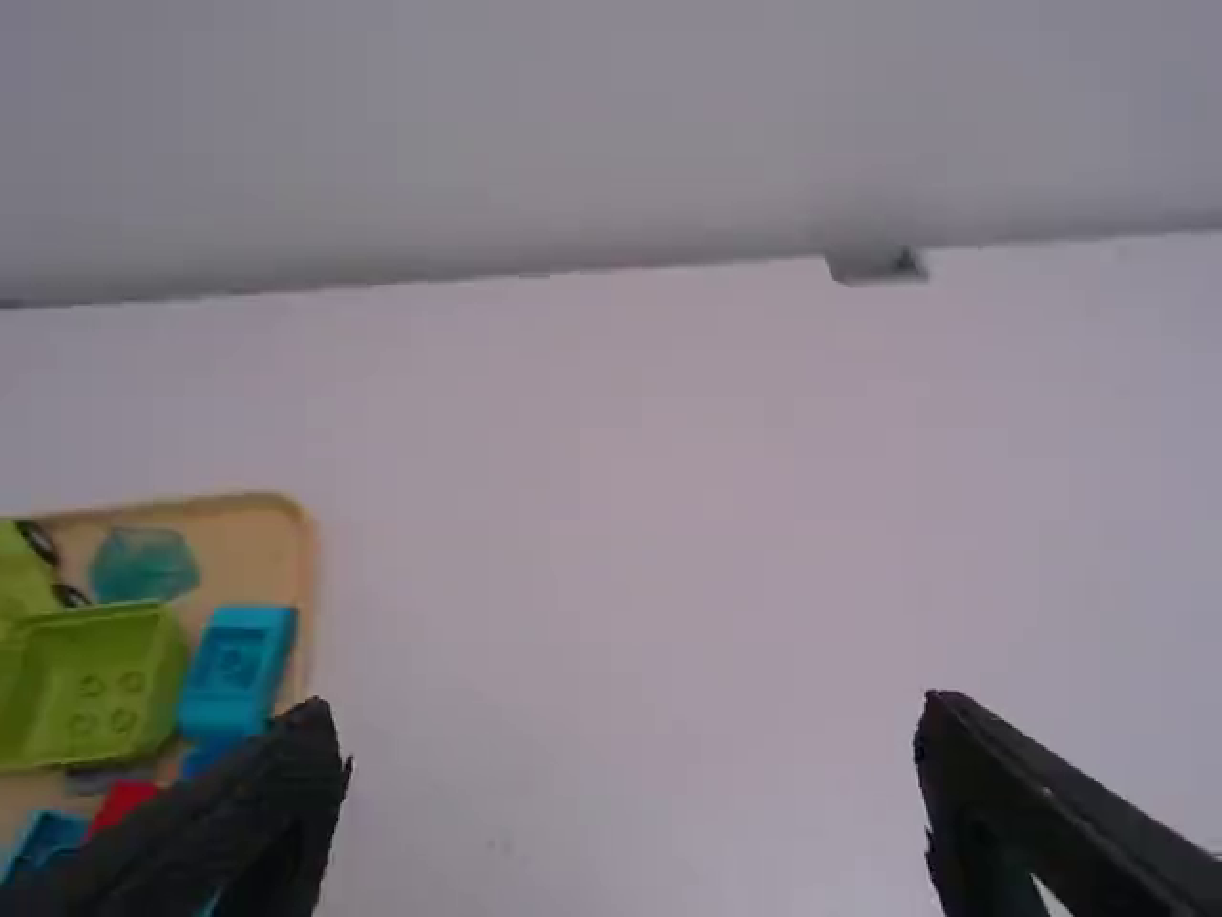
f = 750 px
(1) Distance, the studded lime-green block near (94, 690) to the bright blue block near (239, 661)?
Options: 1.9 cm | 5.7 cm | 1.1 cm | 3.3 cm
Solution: 5.7 cm
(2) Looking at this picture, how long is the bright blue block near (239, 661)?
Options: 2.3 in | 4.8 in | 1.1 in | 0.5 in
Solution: 2.3 in
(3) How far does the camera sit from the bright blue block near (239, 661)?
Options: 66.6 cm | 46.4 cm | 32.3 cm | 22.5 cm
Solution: 32.3 cm
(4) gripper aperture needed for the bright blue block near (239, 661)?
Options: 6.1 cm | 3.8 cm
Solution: 3.8 cm
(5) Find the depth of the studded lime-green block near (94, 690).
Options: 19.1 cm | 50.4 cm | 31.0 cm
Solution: 31.0 cm
